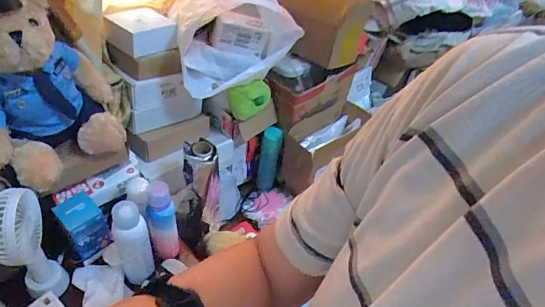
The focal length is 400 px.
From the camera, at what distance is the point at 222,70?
77.0 centimetres

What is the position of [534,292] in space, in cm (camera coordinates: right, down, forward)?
(9.7, 5.2, 15.9)

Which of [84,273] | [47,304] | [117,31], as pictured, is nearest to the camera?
[47,304]

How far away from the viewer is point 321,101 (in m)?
0.900

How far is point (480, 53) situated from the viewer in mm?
228

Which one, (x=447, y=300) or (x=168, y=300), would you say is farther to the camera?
(x=168, y=300)

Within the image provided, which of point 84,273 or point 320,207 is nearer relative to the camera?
point 320,207

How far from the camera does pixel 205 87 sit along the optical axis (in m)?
0.760

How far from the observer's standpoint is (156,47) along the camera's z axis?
0.747m

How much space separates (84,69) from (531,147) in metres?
0.587

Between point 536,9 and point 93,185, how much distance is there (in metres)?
1.532

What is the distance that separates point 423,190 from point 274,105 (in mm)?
628

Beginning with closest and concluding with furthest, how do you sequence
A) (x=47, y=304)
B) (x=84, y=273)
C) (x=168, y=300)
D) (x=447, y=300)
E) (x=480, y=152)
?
(x=447, y=300)
(x=480, y=152)
(x=168, y=300)
(x=47, y=304)
(x=84, y=273)

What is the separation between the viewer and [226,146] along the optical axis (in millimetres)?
834

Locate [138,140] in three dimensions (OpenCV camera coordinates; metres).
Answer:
(-0.266, -0.025, 0.772)

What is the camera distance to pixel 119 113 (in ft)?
2.405

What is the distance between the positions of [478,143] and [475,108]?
17 millimetres

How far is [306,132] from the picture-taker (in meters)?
0.928

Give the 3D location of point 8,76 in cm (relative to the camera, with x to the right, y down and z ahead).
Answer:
(-33.4, -9.7, 48.3)

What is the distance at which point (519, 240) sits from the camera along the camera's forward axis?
169 mm

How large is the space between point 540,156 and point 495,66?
0.193 ft

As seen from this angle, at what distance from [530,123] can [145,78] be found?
0.652 metres

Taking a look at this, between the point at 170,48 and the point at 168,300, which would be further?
the point at 170,48
